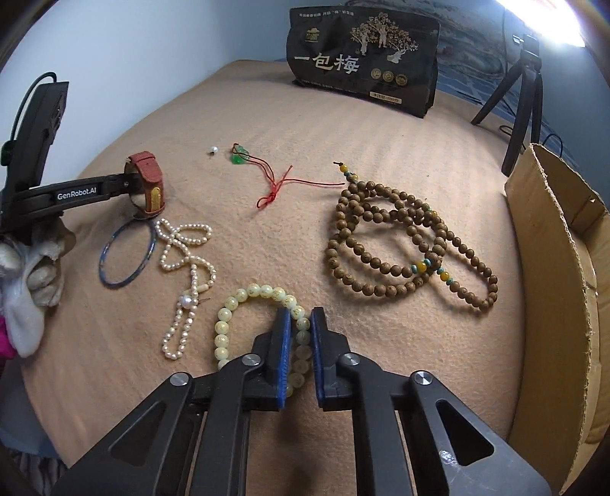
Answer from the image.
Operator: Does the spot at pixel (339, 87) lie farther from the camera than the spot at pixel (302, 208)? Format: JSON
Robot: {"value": true}
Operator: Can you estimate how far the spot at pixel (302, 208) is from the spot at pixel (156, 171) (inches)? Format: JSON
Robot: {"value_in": 4.8}
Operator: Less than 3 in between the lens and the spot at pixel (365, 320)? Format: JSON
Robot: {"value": false}
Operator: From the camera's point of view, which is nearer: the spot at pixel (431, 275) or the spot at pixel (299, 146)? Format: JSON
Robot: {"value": "spot at pixel (431, 275)"}
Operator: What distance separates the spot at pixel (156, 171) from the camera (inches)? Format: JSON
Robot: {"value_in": 6.0}
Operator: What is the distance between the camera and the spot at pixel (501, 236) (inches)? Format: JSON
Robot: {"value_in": 5.5}
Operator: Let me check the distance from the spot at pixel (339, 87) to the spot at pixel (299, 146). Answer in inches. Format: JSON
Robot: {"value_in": 6.9}
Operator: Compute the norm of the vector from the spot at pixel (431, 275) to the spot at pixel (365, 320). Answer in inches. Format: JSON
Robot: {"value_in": 2.1}
